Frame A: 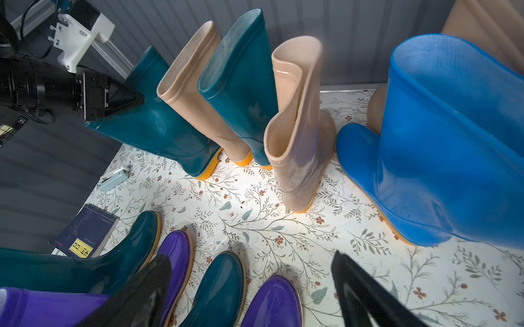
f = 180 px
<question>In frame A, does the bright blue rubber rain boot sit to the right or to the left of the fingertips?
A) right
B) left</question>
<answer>A</answer>
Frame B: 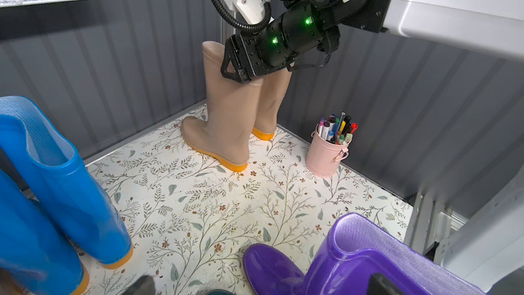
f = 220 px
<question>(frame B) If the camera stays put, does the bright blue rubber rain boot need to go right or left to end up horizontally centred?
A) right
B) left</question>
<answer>A</answer>
